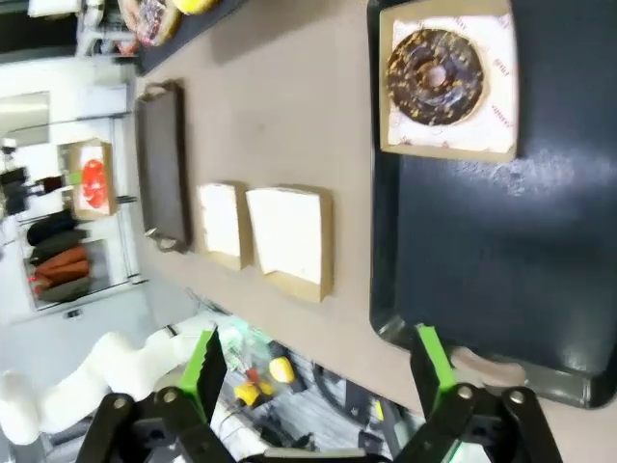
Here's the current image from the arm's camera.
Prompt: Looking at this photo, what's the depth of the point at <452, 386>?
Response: Roughly 0.097 m.

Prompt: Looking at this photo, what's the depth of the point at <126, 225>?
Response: Roughly 3.866 m.

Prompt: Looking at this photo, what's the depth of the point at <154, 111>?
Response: Roughly 0.778 m.

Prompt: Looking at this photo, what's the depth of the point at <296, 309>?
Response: Roughly 0.532 m.

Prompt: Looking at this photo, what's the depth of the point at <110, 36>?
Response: Roughly 2.206 m.

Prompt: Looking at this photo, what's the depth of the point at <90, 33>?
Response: Roughly 2.093 m.

